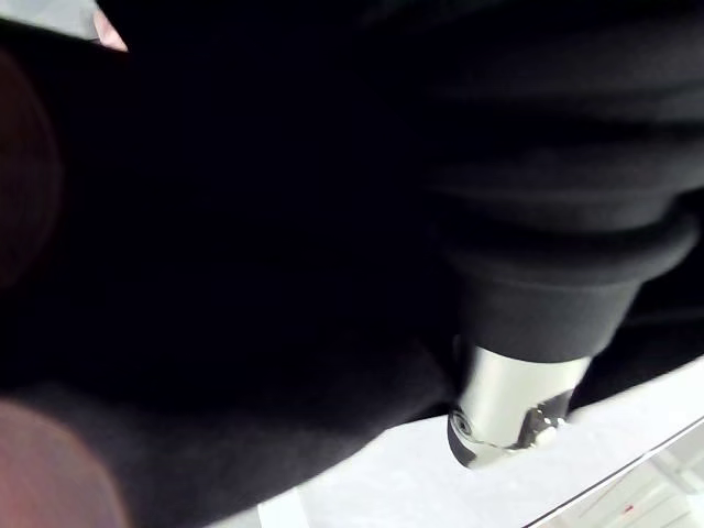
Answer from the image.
### Tell me how far into the scene pixel (683, 140) sits, measured from the camera.
0.068 m

### How distant is pixel (504, 309) from pixel (628, 90)?
0.052 m

### Need to know the nearer one: pixel (628, 90) or pixel (531, 410).
Pixel (628, 90)

### Distance of pixel (504, 309) from the lens?
0.083 m

### Which is closer to where the photo was taken from, pixel (485, 254) or pixel (457, 403)?
Pixel (485, 254)

### Where along the depth axis is pixel (596, 218), counting from the camera?
0.080 m

